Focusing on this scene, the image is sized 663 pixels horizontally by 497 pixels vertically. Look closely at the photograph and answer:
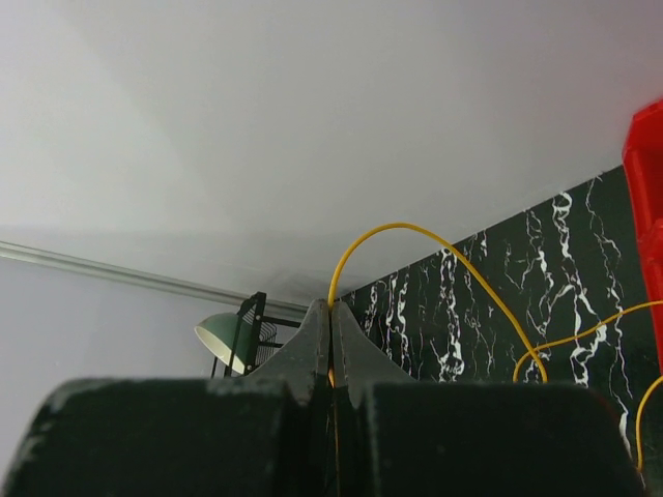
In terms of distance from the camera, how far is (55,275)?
35.74 inches

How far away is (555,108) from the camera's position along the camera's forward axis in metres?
0.391

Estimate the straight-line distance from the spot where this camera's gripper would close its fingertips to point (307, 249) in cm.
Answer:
61.2

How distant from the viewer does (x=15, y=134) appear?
499 millimetres

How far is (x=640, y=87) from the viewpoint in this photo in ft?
1.180

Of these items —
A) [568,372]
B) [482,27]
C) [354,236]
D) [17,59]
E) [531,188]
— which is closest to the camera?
[482,27]

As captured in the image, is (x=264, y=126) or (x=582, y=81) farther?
(x=264, y=126)

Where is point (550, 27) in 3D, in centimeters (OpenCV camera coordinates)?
(16.8, -17.7, 31.4)

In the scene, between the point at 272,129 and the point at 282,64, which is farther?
the point at 272,129

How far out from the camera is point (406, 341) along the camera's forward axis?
2.431 feet

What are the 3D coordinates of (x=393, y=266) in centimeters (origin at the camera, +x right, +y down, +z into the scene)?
(11.5, 2.7, 81.4)

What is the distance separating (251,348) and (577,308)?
55.3cm

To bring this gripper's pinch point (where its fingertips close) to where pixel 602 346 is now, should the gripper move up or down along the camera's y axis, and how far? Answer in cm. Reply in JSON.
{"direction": "down", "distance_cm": 8.0}

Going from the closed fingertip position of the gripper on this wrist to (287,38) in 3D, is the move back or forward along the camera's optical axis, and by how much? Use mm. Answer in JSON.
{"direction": "forward", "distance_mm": 193}

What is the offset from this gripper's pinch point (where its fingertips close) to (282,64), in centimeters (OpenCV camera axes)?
(-4.7, -19.1, 21.9)

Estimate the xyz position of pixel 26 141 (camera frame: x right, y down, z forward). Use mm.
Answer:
(-394, -142, 510)

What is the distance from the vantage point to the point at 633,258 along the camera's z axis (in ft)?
1.387

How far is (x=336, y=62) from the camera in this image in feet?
1.188

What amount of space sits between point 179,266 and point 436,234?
57.5 cm

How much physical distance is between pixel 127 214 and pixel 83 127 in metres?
0.229

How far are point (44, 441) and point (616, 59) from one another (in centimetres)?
43.7

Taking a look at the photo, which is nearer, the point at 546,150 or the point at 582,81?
the point at 582,81

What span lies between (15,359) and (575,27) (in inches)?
42.44

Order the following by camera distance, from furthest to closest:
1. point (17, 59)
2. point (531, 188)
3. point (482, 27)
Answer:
point (531, 188) > point (17, 59) > point (482, 27)

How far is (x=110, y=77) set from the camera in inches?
15.76

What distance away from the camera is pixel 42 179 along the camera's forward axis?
59.5cm

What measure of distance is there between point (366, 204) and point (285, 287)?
461mm
